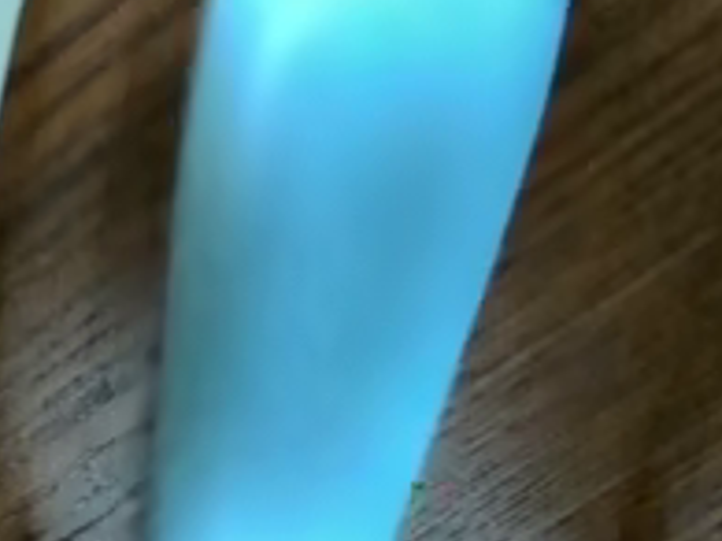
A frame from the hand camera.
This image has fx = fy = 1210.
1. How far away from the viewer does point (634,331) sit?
9.3 centimetres
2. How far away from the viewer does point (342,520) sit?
8.8 centimetres
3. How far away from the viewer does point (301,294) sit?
7.8 centimetres
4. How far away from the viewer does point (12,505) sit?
9.5 centimetres
